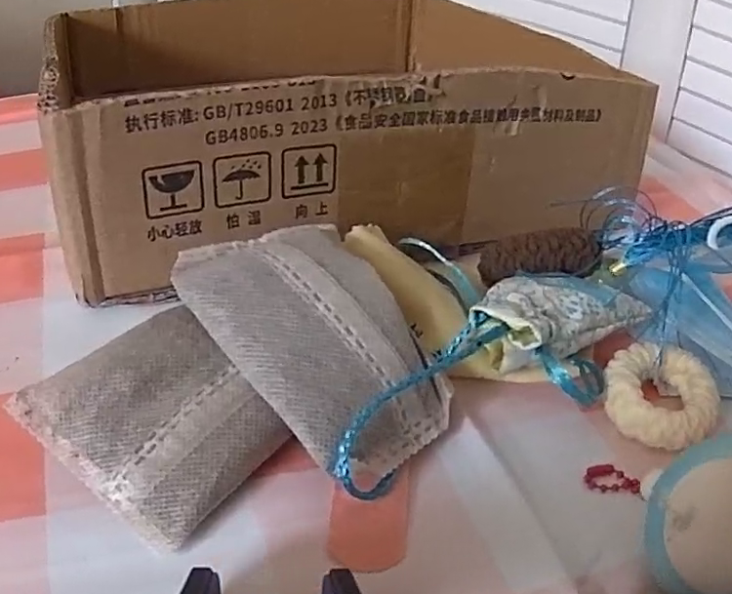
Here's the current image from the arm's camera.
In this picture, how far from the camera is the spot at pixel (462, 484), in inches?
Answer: 7.8in
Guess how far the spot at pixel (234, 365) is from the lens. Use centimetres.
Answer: 20.4cm
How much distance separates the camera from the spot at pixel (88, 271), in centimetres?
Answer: 24.2cm
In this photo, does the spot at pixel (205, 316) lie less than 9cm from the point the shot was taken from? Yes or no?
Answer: No
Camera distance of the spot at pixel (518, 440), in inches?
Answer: 8.4in
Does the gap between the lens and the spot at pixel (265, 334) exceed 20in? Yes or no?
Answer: No
